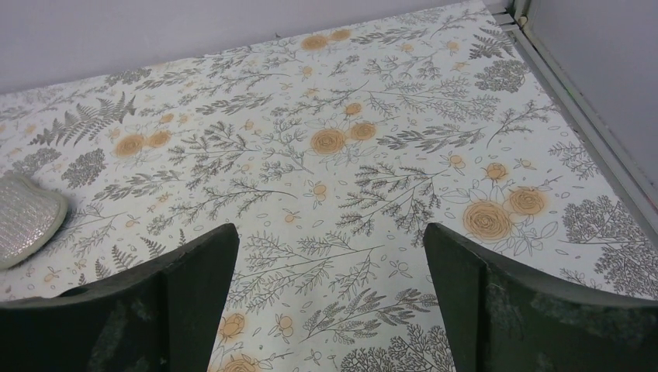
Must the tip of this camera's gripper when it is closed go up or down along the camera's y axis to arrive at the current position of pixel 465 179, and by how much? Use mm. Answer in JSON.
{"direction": "up", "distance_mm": 28}

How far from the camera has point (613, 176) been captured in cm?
31.0

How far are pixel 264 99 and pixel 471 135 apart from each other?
25.6 centimetres

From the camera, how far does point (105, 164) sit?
1.366ft

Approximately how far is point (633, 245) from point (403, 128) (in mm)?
221

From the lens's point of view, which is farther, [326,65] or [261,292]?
[326,65]

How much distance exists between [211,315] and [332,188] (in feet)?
0.748

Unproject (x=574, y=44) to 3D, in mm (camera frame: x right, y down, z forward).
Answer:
(308, -185, 422)

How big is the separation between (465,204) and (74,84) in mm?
619

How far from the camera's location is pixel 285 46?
50.0 cm

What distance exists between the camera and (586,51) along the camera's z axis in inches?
15.94

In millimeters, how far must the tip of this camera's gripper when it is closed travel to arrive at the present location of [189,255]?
63

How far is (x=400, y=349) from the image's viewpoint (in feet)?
0.805

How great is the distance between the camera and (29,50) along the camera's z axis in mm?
522

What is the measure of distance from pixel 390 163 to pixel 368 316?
6.03 inches

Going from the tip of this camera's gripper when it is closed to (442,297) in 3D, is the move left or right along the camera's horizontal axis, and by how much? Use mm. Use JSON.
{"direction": "right", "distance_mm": 43}

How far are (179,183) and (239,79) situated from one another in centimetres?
18.1

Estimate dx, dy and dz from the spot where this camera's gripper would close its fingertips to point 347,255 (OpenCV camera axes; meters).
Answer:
(0.014, 0.039, 0.145)

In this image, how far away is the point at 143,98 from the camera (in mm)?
486

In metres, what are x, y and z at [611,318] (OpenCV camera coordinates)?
(0.042, 0.019, 0.050)

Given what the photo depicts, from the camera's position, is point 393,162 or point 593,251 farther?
point 393,162

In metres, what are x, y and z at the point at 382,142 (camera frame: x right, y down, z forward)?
(0.055, -0.050, 0.362)

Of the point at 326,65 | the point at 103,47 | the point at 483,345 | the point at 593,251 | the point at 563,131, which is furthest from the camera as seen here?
the point at 103,47

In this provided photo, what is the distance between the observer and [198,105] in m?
0.455

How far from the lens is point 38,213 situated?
361mm

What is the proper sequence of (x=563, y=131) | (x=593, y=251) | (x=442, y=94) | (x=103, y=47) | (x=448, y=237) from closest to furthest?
(x=448, y=237) < (x=593, y=251) < (x=563, y=131) < (x=442, y=94) < (x=103, y=47)

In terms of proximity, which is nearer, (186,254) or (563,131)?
(186,254)
